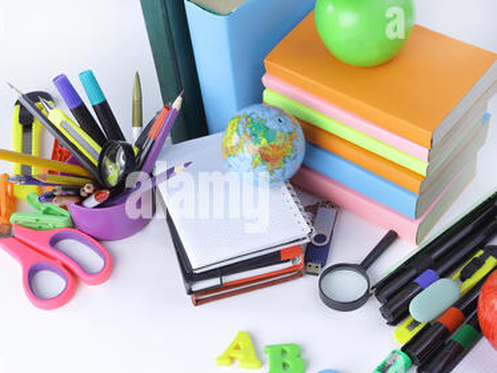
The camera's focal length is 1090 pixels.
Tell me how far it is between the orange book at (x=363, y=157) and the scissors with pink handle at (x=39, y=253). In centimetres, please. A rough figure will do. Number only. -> 27
